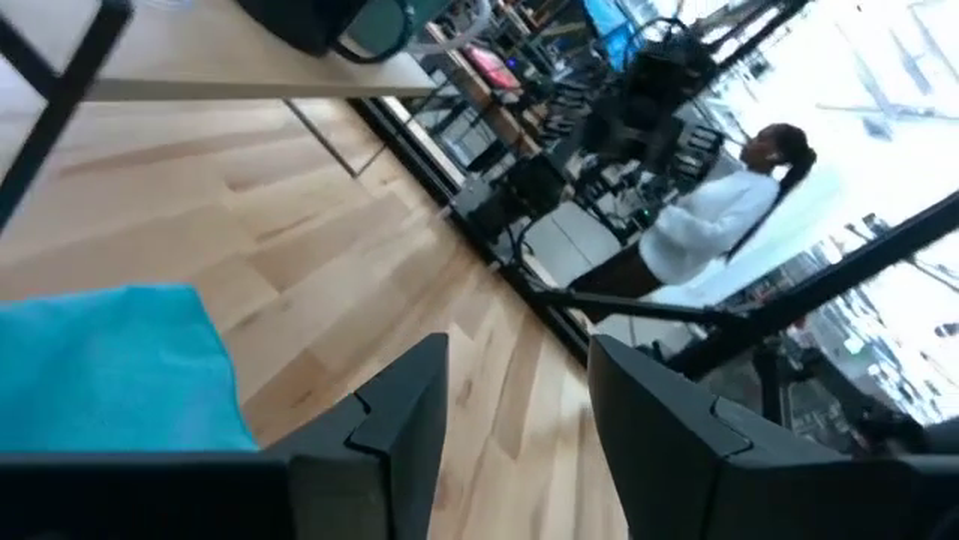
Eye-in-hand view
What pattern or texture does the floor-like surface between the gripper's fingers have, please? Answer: Wood grain in planks
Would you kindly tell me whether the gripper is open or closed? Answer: Open
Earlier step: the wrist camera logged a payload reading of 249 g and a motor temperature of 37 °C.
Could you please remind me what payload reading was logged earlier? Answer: 249 g
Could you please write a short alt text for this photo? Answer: Tilted gripper view of a busy workshop
Work out how much the end effector should move sideways and vertically to point at the cloth at (114,368). (in centimeters) Round it. Write numbers in words. Answer: Left by twenty centimetres, down by seven centimetres.
